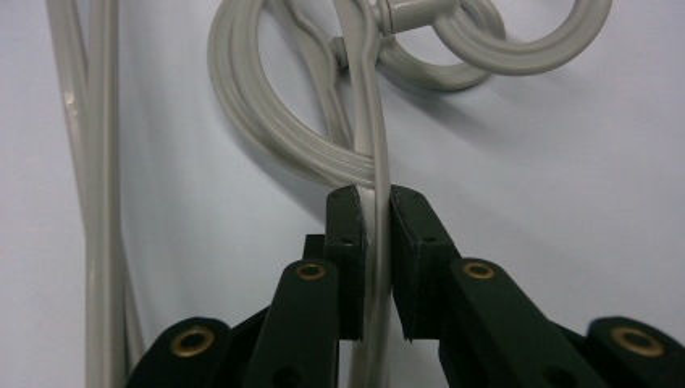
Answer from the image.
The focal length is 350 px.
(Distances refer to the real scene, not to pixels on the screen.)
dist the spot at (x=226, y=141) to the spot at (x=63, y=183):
0.07 metres
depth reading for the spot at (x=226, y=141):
0.15 metres
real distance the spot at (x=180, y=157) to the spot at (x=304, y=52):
0.07 metres
